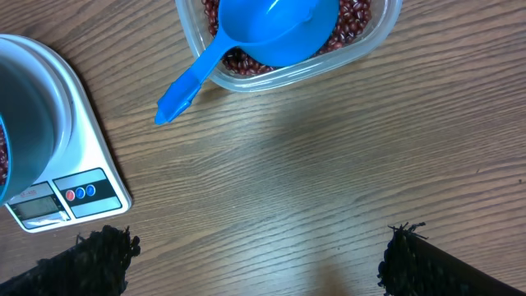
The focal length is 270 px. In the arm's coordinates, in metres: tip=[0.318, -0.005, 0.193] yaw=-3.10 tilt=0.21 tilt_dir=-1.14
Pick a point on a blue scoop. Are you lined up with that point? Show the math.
Blue scoop: pixel (288, 42)
Spot straight below the gripper: (276, 135)
Error right in the image ≈ 0.008 m
Error up in the image ≈ 0.083 m
Image right, in the arm's axes = (cos(yaw), sin(yaw)) = (cos(-3.10), sin(-3.10)) = (-0.999, -0.042)
Image up, in the arm's axes = (-sin(yaw), cos(yaw)) = (0.042, -0.999)
Move = error right × image right + error up × image up = 0.008 × (-0.999, -0.042) + 0.083 × (0.042, -0.999) = (-0.005, -0.083) m
New position = tip + move = (0.318, -0.005) + (-0.005, -0.083) = (0.313, -0.088) m
Length of the move = √((-0.005)² + (-0.083)²) = 0.083 m
Lined up (within 0.02 m)? 0.083 ≥ 0.02, so no
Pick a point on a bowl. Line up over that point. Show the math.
Bowl: pixel (238, 85)
Spot straight below the gripper: (276, 135)
Error right in the image ≈ -0.029 m
Error up in the image ≈ 0.054 m
Image right, in the arm's axes = (cos(yaw), sin(yaw)) = (cos(-3.10), sin(-3.10)) = (-0.999, -0.042)
Image up, in the arm's axes = (-sin(yaw), cos(yaw)) = (0.042, -0.999)
Move = error right × image right + error up × image up = -0.029 × (-0.999, -0.042) + 0.054 × (0.042, -0.999) = (0.031, -0.053) m
New position = tip + move = (0.318, -0.005) + (0.031, -0.053) = (0.349, -0.058) m
Length of the move = √(0.031² + (-0.053)²) = 0.061 m
Already lined up (within 0.02 m)? 0.061 ≥ 0.02, so no
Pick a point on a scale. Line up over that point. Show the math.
Scale: pixel (77, 193)
Spot straight below the gripper: (276, 135)
Error right in the image ≈ -0.232 m
Error up in the image ≈ -0.070 m
Image right, in the arm's axes = (cos(yaw), sin(yaw)) = (cos(-3.10), sin(-3.10)) = (-0.999, -0.042)
Image up, in the arm's axes = (-sin(yaw), cos(yaw)) = (0.042, -0.999)
Move = error right × image right + error up × image up = -0.232 × (-0.999, -0.042) + (-0.070) × (0.042, -0.999) = (0.229, 0.080) m
New position = tip + move = (0.318, -0.005) + (0.229, 0.080) = (0.547, 0.075) m
Length of the move = √(0.229² + 0.080²) = 0.243 m
Already lined up (within 0.02 m)? 0.243 ≥ 0.02, so no
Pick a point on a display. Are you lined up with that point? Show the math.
Display: pixel (41, 206)
Spot straight below the gripper: (276, 135)
Error right in the image ≈ -0.283 m
Error up in the image ≈ -0.090 m
Image right, in the arm's axes = (cos(yaw), sin(yaw)) = (cos(-3.10), sin(-3.10)) = (-0.999, -0.042)
Image up, in the arm's axes = (-sin(yaw), cos(yaw)) = (0.042, -0.999)
Move = error right × image right + error up × image up = -0.283 × (-0.999, -0.042) + (-0.090) × (0.042, -0.999) = (0.279, 0.102) m
New position = tip + move = (0.318, -0.005) + (0.279, 0.102) = (0.597, 0.097) m
Length of the move = √(0.279² + 0.102²) = 0.297 m
Lined up (within 0.02 m)? 0.297 ≥ 0.02, so no
